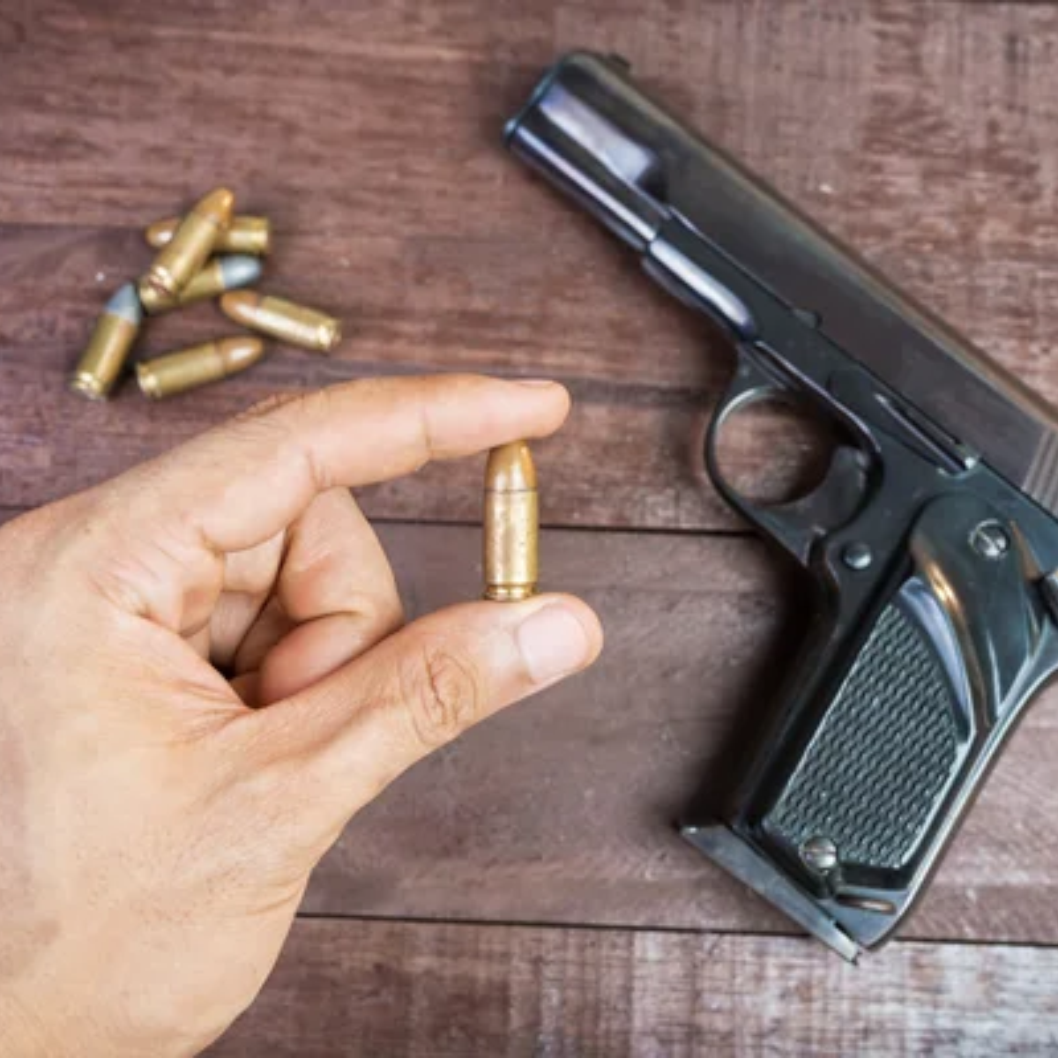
**Question:** how wide the brass bullet casing seen at column 509, row 525 is? A rough figure will do. Write numbers in words.
**Answer:** one centimetre

**Question:** Give an estimate of the distance between the pistol grip seen at column 890, row 731 and the pile of bullets seen at column 189, row 286. A rough figure will do. Write numbers in words.
**Answer:** eighteen centimetres

**Question:** 10 centimetres: is the pistol grip wider than that? True or false?
**Answer:** false

**Question:** How long is the brass bullet casing seen at column 509, row 525, measured along its longest visible side? A rough figure will do. Write numbers in words.
**Answer:** three centimetres

